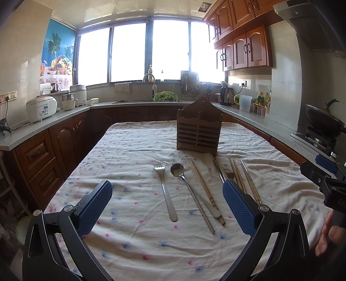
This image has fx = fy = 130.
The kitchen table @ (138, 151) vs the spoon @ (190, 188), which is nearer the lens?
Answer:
spoon
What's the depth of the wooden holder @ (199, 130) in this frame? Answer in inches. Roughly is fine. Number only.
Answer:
16
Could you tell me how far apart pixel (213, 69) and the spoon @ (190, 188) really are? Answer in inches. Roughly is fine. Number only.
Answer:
84
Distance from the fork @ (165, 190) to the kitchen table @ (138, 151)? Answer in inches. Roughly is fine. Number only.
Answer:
8
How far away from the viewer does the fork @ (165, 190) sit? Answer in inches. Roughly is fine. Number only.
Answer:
11
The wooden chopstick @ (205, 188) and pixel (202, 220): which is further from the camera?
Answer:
wooden chopstick @ (205, 188)
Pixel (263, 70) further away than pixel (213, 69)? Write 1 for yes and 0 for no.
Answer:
0
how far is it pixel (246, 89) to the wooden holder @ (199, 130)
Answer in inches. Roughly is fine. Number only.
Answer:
63
